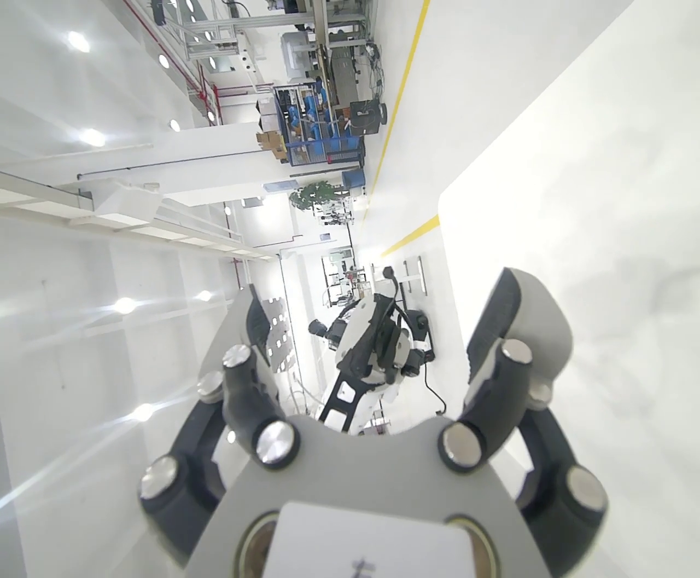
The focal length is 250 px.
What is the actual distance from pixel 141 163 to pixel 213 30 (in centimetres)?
261.7

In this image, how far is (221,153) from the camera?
440.2cm

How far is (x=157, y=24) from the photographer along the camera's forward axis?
7.897ft

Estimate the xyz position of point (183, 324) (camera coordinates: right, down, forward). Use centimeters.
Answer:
(-393.3, 114.0, 510.7)

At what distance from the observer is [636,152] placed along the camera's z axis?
0.696 ft

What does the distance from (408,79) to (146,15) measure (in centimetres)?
583.3

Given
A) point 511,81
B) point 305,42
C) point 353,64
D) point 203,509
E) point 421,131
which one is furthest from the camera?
point 353,64

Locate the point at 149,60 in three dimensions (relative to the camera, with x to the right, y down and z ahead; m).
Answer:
(-4.409, -4.168, 4.829)

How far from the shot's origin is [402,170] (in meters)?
2.887

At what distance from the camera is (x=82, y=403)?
10.674 ft

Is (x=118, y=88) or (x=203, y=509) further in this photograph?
(x=118, y=88)

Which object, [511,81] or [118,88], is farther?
[118,88]

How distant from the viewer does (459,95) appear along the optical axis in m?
1.548

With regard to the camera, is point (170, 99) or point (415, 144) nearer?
point (415, 144)

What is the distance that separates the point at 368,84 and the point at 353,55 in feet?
1.562

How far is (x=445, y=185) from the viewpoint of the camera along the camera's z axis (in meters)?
1.932

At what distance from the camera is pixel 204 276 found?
19.769ft

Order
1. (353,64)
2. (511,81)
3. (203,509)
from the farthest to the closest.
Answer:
(353,64) → (511,81) → (203,509)

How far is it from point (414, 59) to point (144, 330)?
18.617 feet

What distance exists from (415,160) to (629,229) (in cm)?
245.8

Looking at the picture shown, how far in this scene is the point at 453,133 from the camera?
5.547 ft

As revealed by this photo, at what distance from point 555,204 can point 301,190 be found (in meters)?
5.650

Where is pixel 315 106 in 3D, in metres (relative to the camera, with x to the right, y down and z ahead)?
(-0.920, -2.733, 4.054)
